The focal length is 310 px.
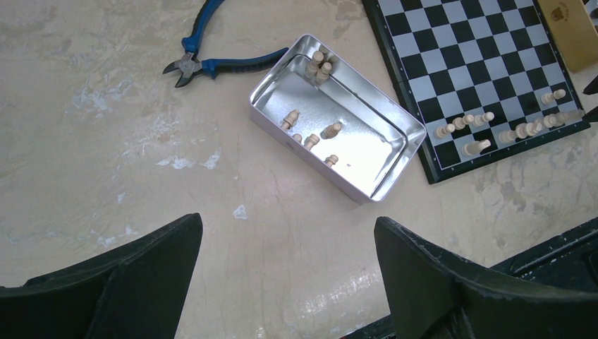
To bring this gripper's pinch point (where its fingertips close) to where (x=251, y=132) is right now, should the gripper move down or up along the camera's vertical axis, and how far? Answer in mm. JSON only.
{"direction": "up", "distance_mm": 72}

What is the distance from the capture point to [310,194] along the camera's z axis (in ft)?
1.248

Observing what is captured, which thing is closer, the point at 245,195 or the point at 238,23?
the point at 245,195

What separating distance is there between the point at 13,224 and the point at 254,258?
0.258 m

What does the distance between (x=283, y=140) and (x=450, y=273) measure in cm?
30.4

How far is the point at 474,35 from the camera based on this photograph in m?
0.440

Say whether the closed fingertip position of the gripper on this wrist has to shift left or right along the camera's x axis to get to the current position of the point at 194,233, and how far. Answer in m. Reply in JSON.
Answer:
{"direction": "left", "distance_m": 0.042}

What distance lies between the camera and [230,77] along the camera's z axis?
15.08 inches

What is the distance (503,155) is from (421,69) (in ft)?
0.543

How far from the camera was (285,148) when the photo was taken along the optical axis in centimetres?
38.3

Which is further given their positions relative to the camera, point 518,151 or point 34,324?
point 518,151

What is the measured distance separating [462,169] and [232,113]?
310 mm

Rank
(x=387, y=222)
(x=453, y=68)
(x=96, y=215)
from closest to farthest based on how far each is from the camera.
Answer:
(x=387, y=222) < (x=96, y=215) < (x=453, y=68)

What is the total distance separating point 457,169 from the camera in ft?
1.325

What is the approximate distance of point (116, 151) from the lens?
34.7 cm

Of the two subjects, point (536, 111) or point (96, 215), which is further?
point (536, 111)

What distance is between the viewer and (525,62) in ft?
1.475

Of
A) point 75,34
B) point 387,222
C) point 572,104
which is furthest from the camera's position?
point 572,104

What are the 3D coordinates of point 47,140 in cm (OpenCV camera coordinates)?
(-28.5, -3.3, 33.6)

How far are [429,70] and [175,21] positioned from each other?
34.2 cm

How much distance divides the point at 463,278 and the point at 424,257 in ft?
0.060

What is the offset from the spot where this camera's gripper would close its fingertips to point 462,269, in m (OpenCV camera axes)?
(0.051, 0.002, -0.066)

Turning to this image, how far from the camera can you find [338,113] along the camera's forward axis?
39.9 centimetres

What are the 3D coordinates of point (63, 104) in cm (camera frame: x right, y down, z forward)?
(-27.3, -7.6, 34.4)

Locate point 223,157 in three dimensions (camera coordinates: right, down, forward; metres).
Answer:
(-0.096, -0.016, 0.367)

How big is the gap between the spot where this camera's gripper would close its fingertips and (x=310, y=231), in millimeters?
232

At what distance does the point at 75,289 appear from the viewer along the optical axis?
6.5 centimetres
